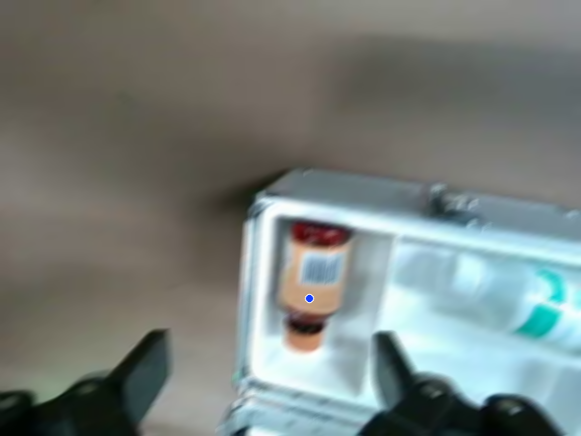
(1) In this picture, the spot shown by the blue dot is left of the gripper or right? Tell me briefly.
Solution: Right for the spot shown by the blue dot.
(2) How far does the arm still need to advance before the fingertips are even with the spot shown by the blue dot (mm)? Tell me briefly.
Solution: 76 mm ahead.
